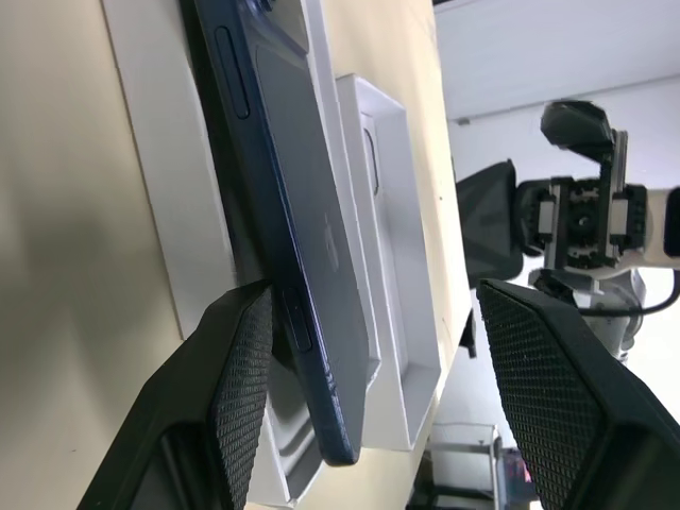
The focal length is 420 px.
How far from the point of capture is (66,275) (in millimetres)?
95

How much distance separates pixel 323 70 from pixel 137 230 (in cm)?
10.8

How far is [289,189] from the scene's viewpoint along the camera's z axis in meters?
0.10

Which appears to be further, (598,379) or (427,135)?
(427,135)

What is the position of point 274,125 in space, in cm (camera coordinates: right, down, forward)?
(-1.6, -3.2, 10.1)

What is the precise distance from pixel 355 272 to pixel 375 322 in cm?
2.9

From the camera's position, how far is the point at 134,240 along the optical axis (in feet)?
0.36

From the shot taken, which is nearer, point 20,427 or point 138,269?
point 20,427

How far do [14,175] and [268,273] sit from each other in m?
0.06

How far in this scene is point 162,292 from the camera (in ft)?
0.39

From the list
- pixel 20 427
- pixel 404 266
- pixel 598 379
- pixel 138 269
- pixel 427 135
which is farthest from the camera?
pixel 427 135

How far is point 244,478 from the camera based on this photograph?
76 mm

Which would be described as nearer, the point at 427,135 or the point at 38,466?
the point at 38,466

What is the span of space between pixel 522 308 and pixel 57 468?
0.344 ft

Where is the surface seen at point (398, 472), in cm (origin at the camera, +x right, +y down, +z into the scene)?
(4.4, 16.2, 31.1)

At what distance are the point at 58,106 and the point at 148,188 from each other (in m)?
0.03

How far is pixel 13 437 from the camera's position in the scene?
84mm

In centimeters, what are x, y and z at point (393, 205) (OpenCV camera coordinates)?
(4.1, -4.0, 32.4)

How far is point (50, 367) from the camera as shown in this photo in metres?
0.09

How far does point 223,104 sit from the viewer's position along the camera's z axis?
3.83 inches

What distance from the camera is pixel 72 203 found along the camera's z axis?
0.10 m

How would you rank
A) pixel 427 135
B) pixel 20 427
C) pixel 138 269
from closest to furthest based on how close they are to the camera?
pixel 20 427, pixel 138 269, pixel 427 135

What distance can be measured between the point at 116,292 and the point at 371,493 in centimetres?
22.4
